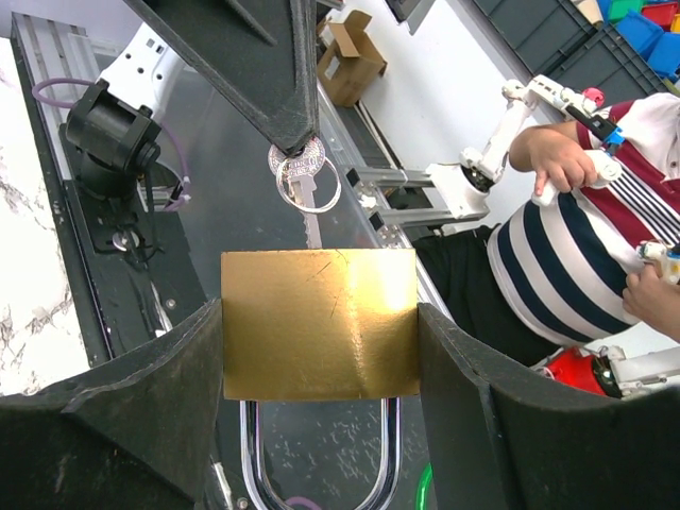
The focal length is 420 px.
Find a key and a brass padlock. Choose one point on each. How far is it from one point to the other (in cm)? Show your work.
Key: pixel (301, 170), depth ≈ 14.6 cm
Brass padlock: pixel (322, 321), depth ≈ 13.4 cm
Difference in the image plane ≈ 5.2 cm
Depth difference = 14.6 - 13.4 = 1.2 cm
Total distance = √(difference in the image plane² + depth difference²) = √(5.2² + 1.2²) = 5.3 cm
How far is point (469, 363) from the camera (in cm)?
9.0
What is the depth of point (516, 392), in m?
0.071
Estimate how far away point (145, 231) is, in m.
0.534
